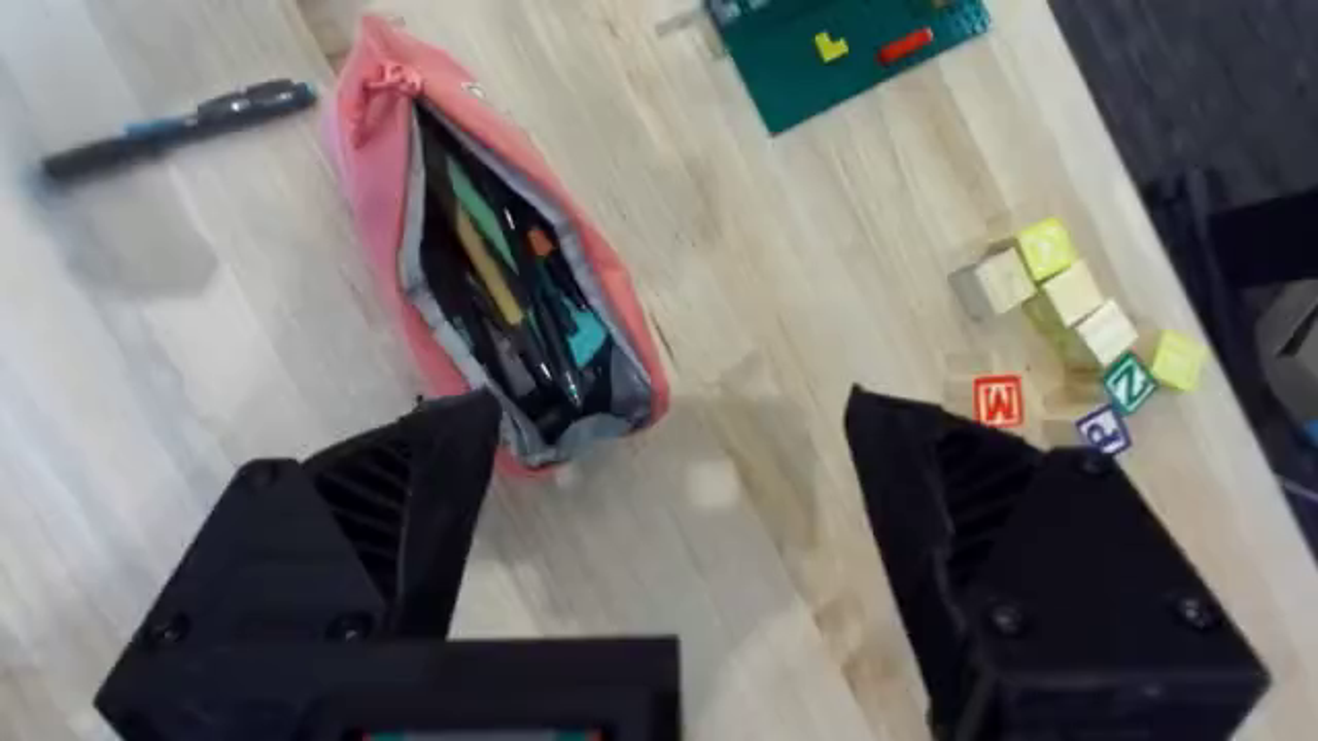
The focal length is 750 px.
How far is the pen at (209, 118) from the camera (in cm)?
35.1
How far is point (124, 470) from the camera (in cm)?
37.5
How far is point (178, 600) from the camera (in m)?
0.11
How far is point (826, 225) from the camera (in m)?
0.44
